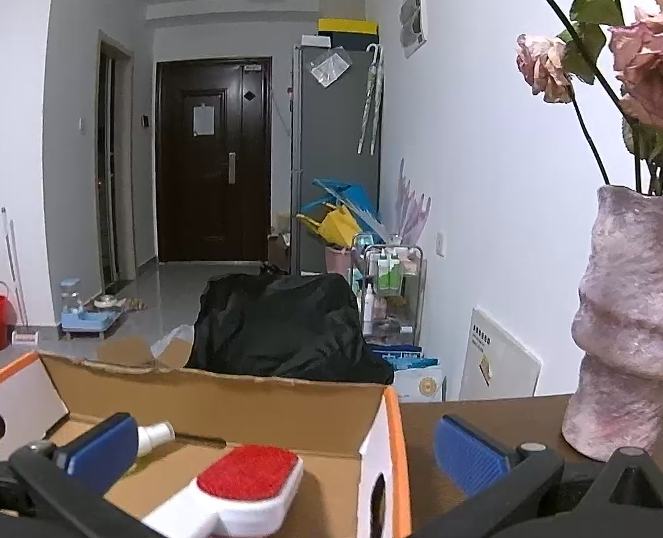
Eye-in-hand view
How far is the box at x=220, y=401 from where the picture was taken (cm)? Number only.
36.1
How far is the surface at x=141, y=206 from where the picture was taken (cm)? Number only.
415.4
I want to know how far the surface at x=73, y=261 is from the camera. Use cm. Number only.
272.0
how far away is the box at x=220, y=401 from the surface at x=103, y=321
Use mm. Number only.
2524
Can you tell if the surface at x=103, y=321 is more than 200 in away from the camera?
Nope.
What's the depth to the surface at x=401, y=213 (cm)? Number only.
233.0
